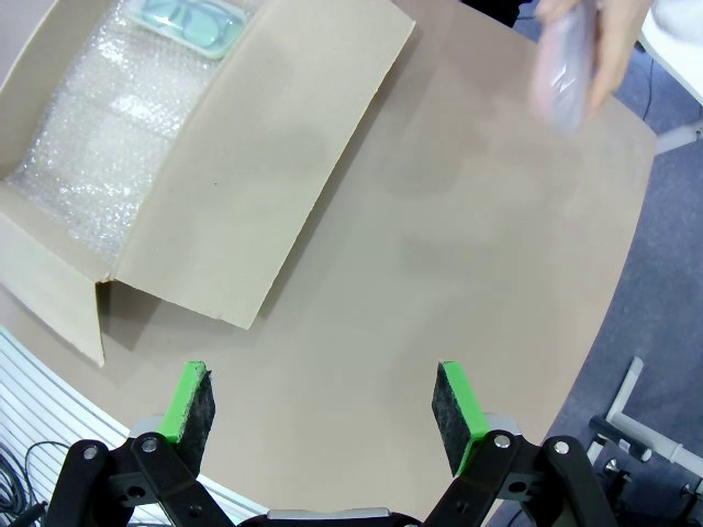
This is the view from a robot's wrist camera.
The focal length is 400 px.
[request] Guess how far the mint-green case at (188, 19) is from the lens. No need to be exact.
[reply] 0.34 m.
[request] Tell me the distance between the spot at (346, 88) and the mint-green case at (188, 19). No need to be exact.
[reply] 0.20 m.
[request] What's the depth to the spot at (249, 443)? No need to be exact.
[reply] 0.37 m.
